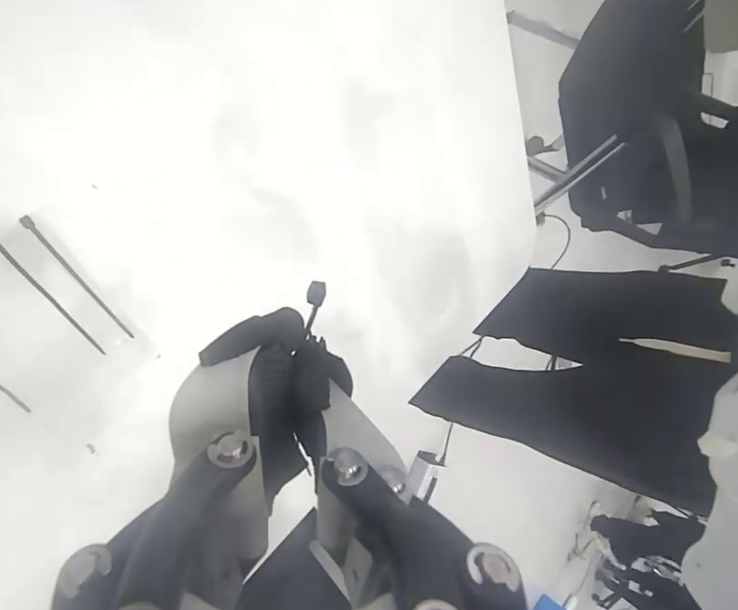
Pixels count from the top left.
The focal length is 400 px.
What's the as-the-crow-flies distance from pixel (x=479, y=223) to pixel (x=276, y=179)? Answer in cm. Number only.
25.7
Estimate the distance from the camera to pixel (x=436, y=585). Answer in cm. Number only.
6.4
More than 200cm between the camera and pixel (x=587, y=583)?
Yep
